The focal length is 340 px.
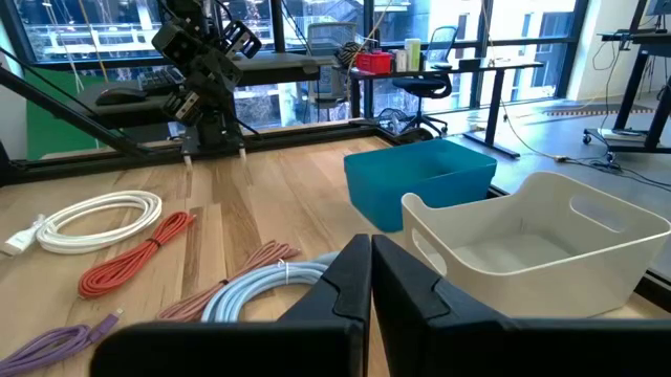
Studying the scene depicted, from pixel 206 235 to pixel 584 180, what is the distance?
2.955m

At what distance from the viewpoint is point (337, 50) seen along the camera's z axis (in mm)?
2995

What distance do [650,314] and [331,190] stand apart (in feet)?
1.289

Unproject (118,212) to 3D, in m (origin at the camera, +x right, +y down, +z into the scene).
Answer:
(-0.325, 0.033, 0.491)

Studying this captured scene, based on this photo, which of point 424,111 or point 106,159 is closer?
point 106,159

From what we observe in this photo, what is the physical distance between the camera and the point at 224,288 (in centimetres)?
31.5

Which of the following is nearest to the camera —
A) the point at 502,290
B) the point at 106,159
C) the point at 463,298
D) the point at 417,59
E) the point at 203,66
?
the point at 463,298

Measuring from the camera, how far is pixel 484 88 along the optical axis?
4551 millimetres

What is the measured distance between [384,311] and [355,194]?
0.386 m

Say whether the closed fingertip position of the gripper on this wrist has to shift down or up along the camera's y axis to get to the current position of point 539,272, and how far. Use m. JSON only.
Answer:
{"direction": "down", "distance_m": 0.038}

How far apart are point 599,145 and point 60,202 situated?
4.006m

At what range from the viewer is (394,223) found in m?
0.418

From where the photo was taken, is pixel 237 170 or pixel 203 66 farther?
pixel 237 170

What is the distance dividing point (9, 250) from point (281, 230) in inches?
11.83

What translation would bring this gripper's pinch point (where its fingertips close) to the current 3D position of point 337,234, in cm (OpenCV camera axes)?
(-1.7, 3.7, 31.7)

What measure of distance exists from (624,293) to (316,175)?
1.440 feet

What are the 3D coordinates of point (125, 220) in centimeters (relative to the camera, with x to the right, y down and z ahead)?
(-30.2, 4.3, 46.9)

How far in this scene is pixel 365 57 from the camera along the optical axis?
96.32 inches

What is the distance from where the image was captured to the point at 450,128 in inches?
153.32

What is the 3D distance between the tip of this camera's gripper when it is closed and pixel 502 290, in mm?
160

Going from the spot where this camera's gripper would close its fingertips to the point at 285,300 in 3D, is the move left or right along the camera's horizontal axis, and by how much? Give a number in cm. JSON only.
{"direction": "left", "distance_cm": 6.4}

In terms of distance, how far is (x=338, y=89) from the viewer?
128.73 inches

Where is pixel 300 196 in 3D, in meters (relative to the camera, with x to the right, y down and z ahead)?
(-0.064, 0.011, 0.525)

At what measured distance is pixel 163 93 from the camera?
3.341 ft

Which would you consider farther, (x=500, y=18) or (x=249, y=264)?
(x=500, y=18)

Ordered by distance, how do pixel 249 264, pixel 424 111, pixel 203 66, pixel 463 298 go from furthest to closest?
1. pixel 424 111
2. pixel 203 66
3. pixel 249 264
4. pixel 463 298

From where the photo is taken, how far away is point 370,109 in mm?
3449
